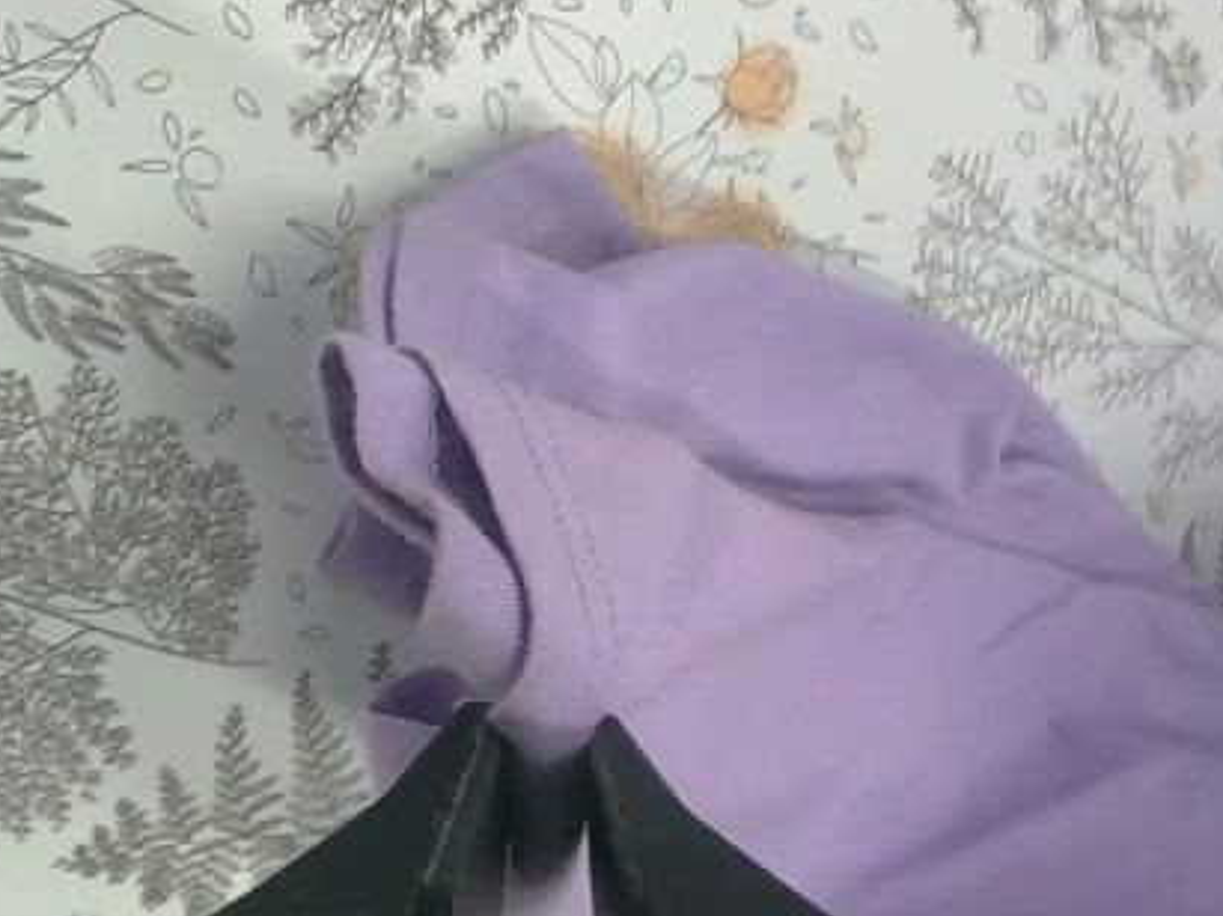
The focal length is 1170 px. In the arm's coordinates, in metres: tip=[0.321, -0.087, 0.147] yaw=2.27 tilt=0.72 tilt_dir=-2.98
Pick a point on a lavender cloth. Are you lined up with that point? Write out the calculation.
Lavender cloth: pixel (706, 495)
Going straight down, the gripper lands at: (490, 692)
Offset right in the picture ≈ 0.056 m
Offset up in the picture ≈ 0.018 m
Picture right, in the arm's axes = (cos(yaw), sin(yaw)) = (cos(2.27), sin(2.27)) = (-0.644, 0.765)
Picture up, in the arm's axes = (-sin(yaw), cos(yaw)) = (-0.765, -0.644)
Move = offset right · picture right + offset up · picture up = 0.056 · (-0.644, 0.765) + 0.018 · (-0.765, -0.644) = (-0.050, 0.031) m
Goal = tip + move = (0.321, -0.087) + (-0.050, 0.031) = (0.271, -0.056) m
Distance to move = √((-0.050)² + 0.031²) = 0.059 m
Lined up (within 0.02 m)? 0.059 ≥ 0.02, so no
